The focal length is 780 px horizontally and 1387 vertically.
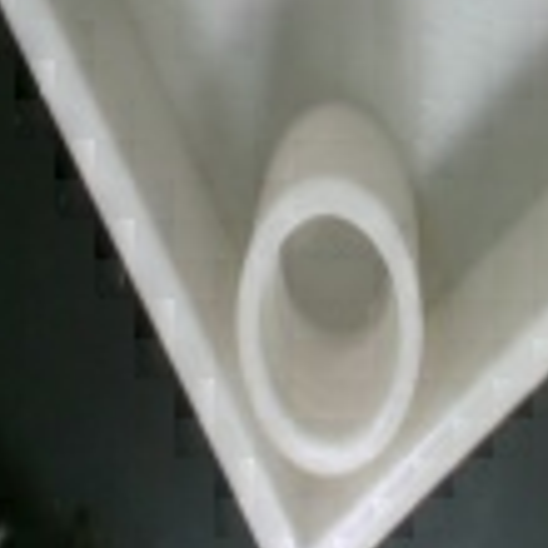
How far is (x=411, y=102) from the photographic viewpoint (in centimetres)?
15.3

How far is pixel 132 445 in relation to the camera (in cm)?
17.9

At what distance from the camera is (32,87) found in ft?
0.53

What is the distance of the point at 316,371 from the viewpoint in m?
0.15

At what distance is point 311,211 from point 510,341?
3.6 centimetres

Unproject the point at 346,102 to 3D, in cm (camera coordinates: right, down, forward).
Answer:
(1.4, -1.9, 15.5)

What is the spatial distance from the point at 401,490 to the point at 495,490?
0.04 m

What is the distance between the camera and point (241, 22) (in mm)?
154

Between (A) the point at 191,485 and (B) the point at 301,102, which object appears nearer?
(B) the point at 301,102

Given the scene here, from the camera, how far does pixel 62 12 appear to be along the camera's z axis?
135 mm

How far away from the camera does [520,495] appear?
0.564 ft

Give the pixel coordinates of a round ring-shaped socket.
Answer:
[341,321]

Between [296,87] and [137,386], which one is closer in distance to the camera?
[296,87]

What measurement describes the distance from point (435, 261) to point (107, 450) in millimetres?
75

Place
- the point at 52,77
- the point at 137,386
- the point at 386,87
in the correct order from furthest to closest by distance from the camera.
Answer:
the point at 137,386 → the point at 386,87 → the point at 52,77

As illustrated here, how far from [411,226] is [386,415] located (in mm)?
21

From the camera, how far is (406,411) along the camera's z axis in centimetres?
14.6

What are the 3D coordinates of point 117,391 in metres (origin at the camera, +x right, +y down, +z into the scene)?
(-0.033, 0.014, 0.176)
